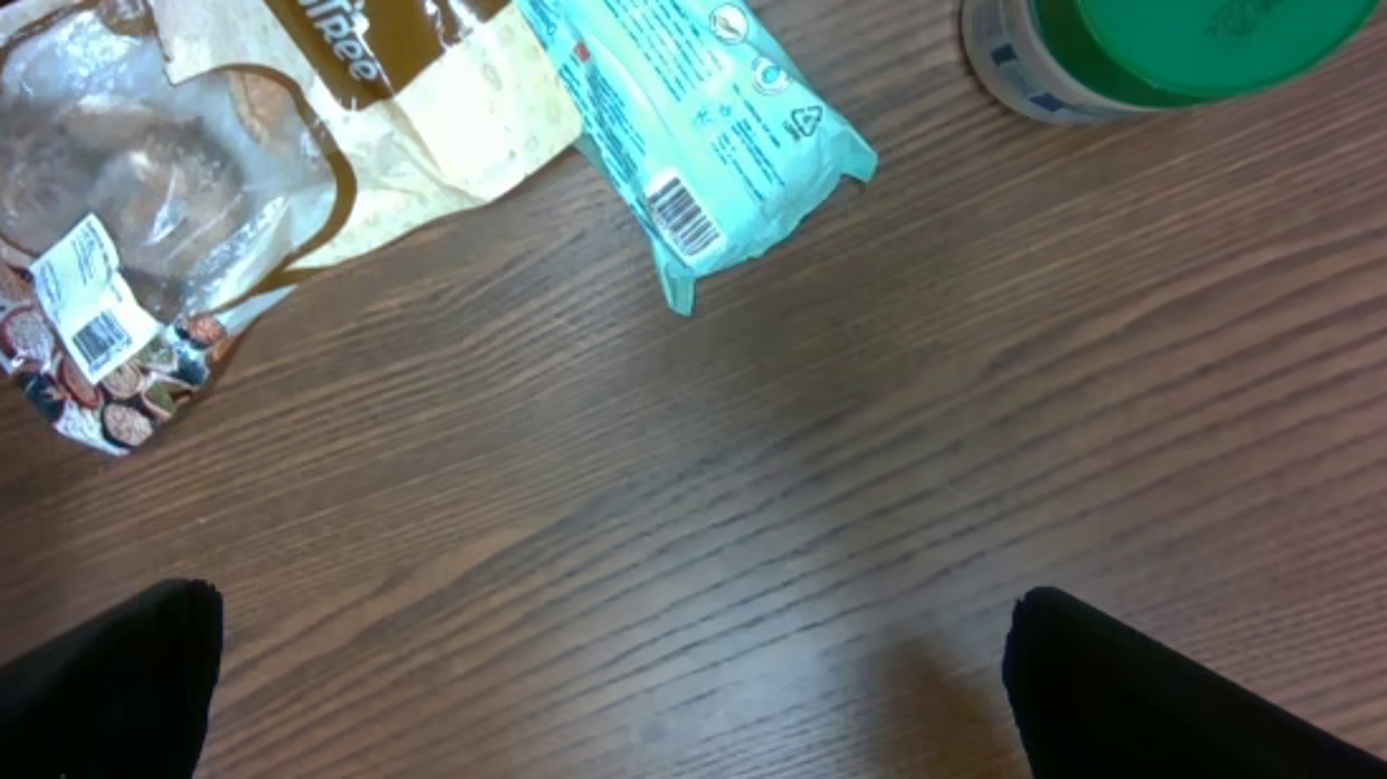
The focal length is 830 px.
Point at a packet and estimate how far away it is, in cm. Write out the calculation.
Position in the image: (722, 150)
Edges: (581, 146), (752, 16)
Apparent size = √((752 − 581)² + (146 − 16)²) = 215 px
True size ≈ 6.3 cm
Depth = focal length × true size ÷ apparent size = 830 × 6.3 ÷ 215 = 24.3 cm
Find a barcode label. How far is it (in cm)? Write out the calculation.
Position in the image: (684, 218)
Edges: (658, 189), (705, 248)
Apparent size = √((705 − 658)² + (248 − 189)²) = 75 px
True size ≈ 2.4 cm
Depth = focal length × true size ÷ apparent size = 830 × 2.4 ÷ 75 = 26.6 cm
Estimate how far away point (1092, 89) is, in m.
0.197
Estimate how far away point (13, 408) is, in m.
0.324
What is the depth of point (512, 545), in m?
0.307
